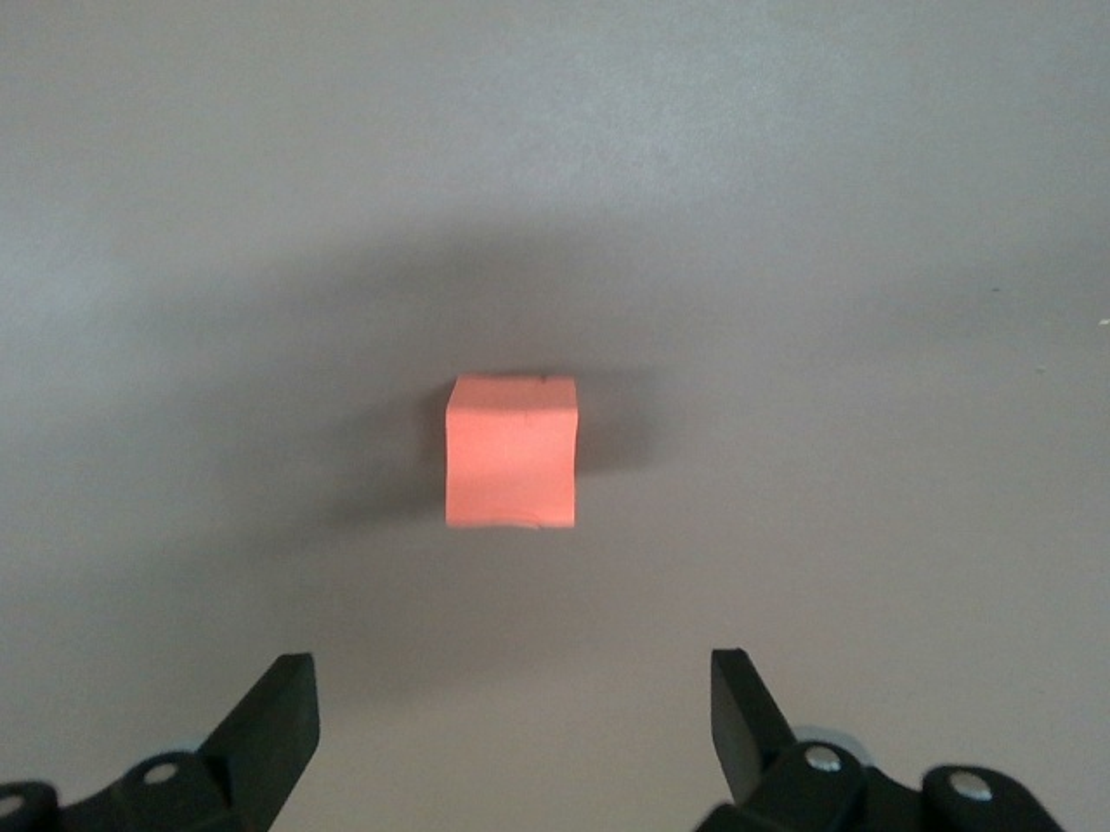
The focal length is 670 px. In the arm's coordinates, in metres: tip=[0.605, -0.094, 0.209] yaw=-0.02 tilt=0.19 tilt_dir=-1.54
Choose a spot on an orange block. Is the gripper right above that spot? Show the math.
Orange block: pixel (510, 423)
Where the gripper would land: (529, 438)
Gap right in the image ≈ -0.008 m
Gap up in the image ≈ 0.007 m
Image right, in the arm's axes = (cos(yaw), sin(yaw)) = (cos(-0.02), sin(-0.02)) = (1.000, -0.020)
Image up, in the arm's axes = (-sin(yaw), cos(yaw)) = (0.020, 1.000)
Move = gap right × image right + gap up × image up = -0.008 × (1.000, -0.020) + 0.007 × (0.020, 1.000) = (-0.008, 0.007) m
Goal = tip + move = (0.605, -0.094) + (-0.008, 0.007) = (0.597, -0.087) m
Length of the move = √((-0.008)² + 0.007²) = 0.011 m
Lined up (within 0.02 m)? 0.011 < 0.02, so yes
